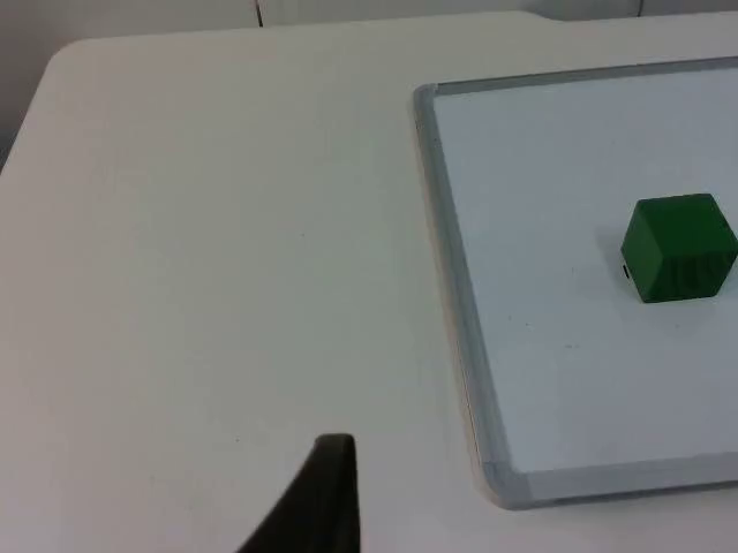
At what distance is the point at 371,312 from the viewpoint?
1.583 ft

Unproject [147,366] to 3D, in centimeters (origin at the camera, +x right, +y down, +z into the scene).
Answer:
(-14.7, 5.0, 46.2)

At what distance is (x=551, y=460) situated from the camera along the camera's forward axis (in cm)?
40.6

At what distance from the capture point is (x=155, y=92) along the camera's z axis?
2.177 ft

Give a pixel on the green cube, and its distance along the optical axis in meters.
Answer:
(680, 247), 0.432 meters

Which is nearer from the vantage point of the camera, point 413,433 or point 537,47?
point 413,433

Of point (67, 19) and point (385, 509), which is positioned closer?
point (385, 509)

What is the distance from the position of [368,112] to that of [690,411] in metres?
0.36

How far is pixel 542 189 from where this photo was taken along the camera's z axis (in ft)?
1.80

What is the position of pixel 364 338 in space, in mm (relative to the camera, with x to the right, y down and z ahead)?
(-6, 32, 469)

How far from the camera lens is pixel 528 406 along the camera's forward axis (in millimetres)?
429

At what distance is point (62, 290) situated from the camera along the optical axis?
20.00 inches

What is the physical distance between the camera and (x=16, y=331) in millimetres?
486

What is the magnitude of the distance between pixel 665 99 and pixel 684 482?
0.36 meters

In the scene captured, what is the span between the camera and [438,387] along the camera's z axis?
44.2 centimetres

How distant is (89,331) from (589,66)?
490 millimetres

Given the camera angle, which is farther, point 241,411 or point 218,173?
point 218,173

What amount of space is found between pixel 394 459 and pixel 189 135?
357 mm
